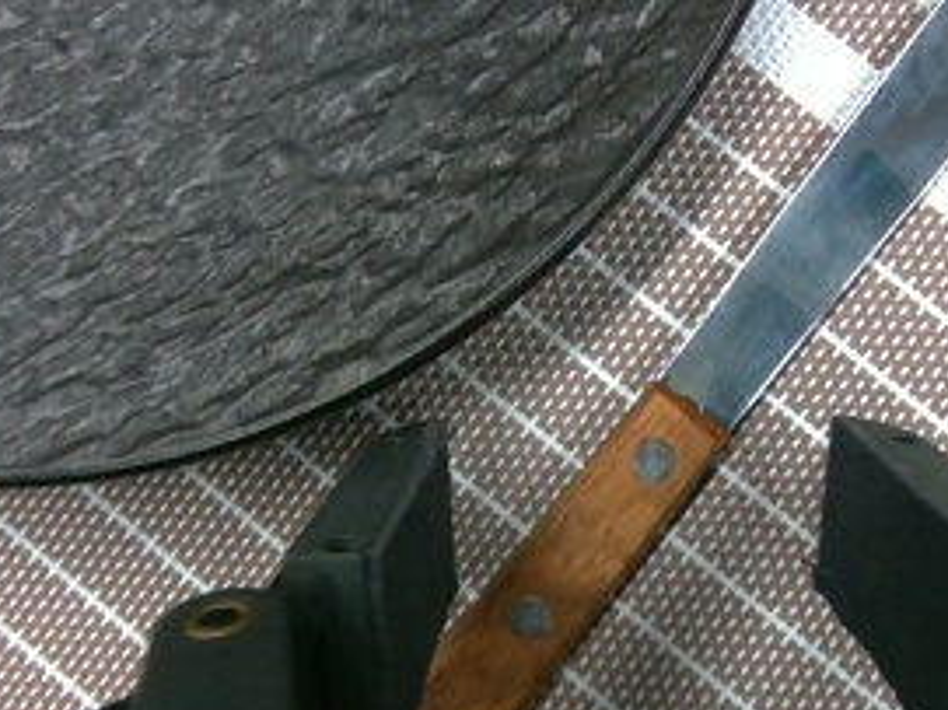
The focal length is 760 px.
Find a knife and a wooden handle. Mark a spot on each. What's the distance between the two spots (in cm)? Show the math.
Knife: at (515, 634), depth ~ 10.2 cm
Wooden handle: at (557, 585), depth ~ 10.2 cm
Difference across the image ~ 0.9 cm
Depth difference = 10.2 - 10.2 = 0.0 cm
Distance = sqrt(difference across the image**2 + depth difference**2) = sqrt(0.9**2 + 0.0**2) = 0.9 cm
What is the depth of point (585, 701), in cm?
11.1
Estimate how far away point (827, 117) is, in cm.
11.1
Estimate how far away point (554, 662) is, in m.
0.104
